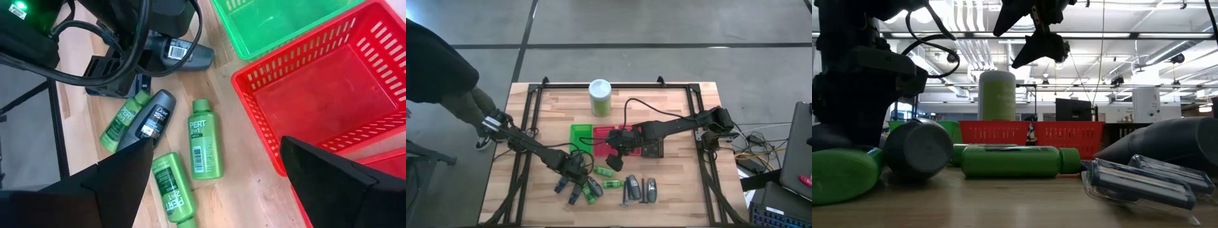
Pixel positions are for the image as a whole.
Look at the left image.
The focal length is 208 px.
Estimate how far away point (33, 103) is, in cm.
167.7
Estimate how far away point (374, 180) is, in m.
0.061
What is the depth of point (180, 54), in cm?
27.3
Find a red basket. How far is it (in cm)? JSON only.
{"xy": [317, 88], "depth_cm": 23.8}
